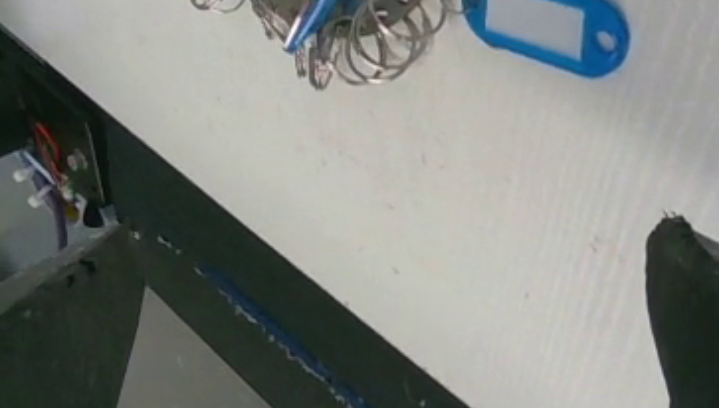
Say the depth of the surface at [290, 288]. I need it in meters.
The camera is 0.399 m from the surface at [290, 288].
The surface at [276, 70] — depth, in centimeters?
Its depth is about 32.1 cm.
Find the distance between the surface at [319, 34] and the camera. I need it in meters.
Somewhere near 0.271 m.
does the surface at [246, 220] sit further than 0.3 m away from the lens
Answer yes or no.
yes
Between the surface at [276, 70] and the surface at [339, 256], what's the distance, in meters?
Just about 0.080 m.
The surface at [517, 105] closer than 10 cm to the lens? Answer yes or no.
no
